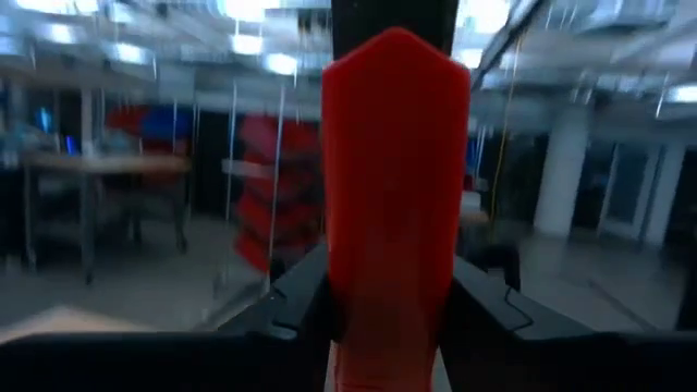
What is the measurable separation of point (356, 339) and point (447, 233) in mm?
32

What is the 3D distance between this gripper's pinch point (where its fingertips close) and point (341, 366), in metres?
0.035

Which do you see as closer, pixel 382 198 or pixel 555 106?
pixel 382 198

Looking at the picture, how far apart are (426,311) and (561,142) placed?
5507 mm

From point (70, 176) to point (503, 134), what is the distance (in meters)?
5.000

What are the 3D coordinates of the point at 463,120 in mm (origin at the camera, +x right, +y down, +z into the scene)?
(22, -15, 69)

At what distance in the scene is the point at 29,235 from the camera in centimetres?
303.3

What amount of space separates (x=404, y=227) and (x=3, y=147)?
413.0 cm

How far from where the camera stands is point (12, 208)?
3014 millimetres

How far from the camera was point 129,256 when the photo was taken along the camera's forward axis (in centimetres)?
370.2

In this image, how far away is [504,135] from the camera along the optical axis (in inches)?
189.21

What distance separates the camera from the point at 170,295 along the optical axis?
3021 mm

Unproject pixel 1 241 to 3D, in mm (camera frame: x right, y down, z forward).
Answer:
(-3079, 368, 3077)

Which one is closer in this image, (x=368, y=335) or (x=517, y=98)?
(x=368, y=335)

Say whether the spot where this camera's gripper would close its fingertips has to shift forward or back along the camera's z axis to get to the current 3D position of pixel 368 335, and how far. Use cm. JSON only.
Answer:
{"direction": "back", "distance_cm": 2.8}

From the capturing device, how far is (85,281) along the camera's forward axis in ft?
9.982

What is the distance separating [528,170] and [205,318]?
435.1 centimetres

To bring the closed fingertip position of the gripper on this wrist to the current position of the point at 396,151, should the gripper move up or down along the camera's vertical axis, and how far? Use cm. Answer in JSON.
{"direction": "up", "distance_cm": 2.8}

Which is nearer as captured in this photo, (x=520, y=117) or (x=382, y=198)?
(x=382, y=198)

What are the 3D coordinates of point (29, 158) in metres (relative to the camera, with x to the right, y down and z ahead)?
(-2.729, -0.348, 2.962)

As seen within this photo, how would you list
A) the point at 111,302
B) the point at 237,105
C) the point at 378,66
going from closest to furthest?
1. the point at 378,66
2. the point at 111,302
3. the point at 237,105

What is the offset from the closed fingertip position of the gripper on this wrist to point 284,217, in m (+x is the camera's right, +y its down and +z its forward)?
(-0.637, 0.149, 3.228)

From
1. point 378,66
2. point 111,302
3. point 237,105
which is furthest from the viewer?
point 237,105

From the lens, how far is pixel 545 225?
16.013 ft

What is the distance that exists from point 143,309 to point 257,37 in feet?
9.968

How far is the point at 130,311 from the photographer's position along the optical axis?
2.692 m

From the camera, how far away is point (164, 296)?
2986 millimetres
